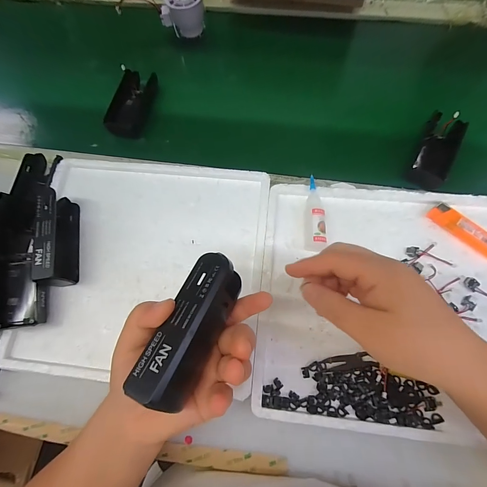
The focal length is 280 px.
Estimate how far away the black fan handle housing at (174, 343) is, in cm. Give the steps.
Endpoints: (231, 262), (144, 406)
Physical size ≈ 11.8 cm
Size in pixels = √((231 - 144)² + (406 - 262)²) = 168 px
Depth = focal length · physical size / size in pixels = 280 · 11.8 / 168 = 19.7 cm
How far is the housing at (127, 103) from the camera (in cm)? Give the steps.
Endpoints: (153, 72), (126, 138)
Physical size ≈ 10.6 cm
Size in pixels = √((153 - 126)² + (138 - 72)²) = 71 px
Depth = focal length · physical size / size in pixels = 280 · 10.6 / 71 = 41.8 cm
